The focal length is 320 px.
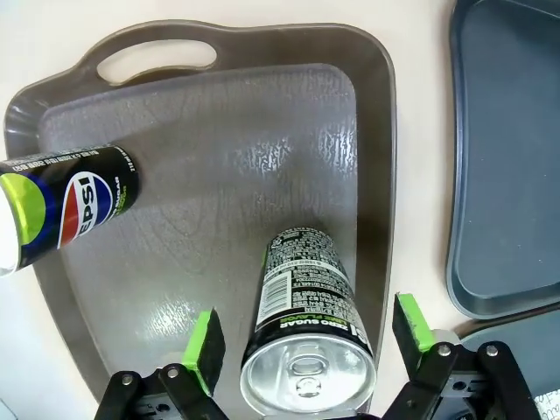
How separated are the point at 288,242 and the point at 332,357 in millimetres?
83

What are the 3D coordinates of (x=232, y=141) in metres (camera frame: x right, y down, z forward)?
(-0.030, -0.046, 0.196)

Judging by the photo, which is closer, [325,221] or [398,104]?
[398,104]

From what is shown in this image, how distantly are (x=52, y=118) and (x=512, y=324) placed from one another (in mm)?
437

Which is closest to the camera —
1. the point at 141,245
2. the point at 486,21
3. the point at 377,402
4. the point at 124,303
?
the point at 486,21

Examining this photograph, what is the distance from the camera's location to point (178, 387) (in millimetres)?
86

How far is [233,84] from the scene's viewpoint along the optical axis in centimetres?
18.4

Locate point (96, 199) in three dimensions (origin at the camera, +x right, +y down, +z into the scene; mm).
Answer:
(-100, -8, 153)

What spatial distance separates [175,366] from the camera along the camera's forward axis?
95mm

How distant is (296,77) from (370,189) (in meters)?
0.08

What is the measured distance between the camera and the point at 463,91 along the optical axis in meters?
0.17

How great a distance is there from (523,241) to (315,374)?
213mm

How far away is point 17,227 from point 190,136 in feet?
0.41

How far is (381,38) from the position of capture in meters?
0.17

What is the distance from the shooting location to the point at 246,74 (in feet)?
0.60

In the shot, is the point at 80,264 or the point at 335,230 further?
the point at 80,264

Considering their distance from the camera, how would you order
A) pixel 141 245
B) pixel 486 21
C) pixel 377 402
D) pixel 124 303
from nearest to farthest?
1. pixel 486 21
2. pixel 141 245
3. pixel 124 303
4. pixel 377 402

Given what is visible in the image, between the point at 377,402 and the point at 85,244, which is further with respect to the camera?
the point at 377,402

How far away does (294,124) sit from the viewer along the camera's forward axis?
19.0 cm

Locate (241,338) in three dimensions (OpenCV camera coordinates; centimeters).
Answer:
(-3.1, 10.1, 24.5)

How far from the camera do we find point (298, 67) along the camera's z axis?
0.18 m

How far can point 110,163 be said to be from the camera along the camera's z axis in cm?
17.2

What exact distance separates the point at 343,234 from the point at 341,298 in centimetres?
8.9
